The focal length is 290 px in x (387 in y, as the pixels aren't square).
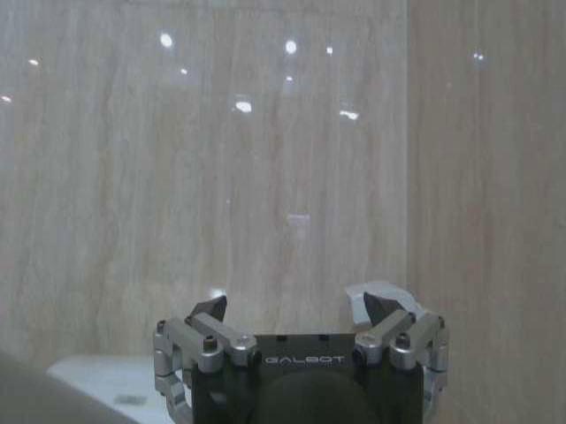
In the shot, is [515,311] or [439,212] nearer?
[515,311]

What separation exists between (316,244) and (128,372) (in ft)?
1.250

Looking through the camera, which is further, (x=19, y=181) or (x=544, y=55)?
(x=19, y=181)

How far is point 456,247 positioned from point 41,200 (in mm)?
834

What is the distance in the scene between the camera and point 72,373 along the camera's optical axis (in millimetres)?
453

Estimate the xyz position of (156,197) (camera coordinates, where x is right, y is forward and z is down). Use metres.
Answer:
(-0.285, 0.629, -0.037)

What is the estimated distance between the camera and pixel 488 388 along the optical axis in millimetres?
347

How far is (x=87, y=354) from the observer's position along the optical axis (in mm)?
600

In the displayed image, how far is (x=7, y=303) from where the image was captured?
61.6 centimetres

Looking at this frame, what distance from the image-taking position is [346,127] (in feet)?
2.077

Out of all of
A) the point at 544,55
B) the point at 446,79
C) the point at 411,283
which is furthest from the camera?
the point at 411,283

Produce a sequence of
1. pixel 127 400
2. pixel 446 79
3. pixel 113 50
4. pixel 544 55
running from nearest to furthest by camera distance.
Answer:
pixel 544 55, pixel 127 400, pixel 446 79, pixel 113 50

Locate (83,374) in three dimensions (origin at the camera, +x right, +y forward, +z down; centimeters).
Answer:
(-32.0, 44.8, 18.3)

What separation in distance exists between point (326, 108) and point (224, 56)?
254mm

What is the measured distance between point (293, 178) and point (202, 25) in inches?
13.86

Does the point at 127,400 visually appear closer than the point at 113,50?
Yes

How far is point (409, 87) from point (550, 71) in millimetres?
362

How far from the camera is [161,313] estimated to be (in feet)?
1.981

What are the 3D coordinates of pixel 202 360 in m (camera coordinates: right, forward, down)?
(-0.034, 0.116, 0.043)

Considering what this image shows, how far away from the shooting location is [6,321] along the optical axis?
2.007 feet

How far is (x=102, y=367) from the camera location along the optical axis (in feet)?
1.536

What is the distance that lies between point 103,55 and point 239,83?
33.0 centimetres

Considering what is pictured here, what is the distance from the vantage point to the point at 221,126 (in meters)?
0.640
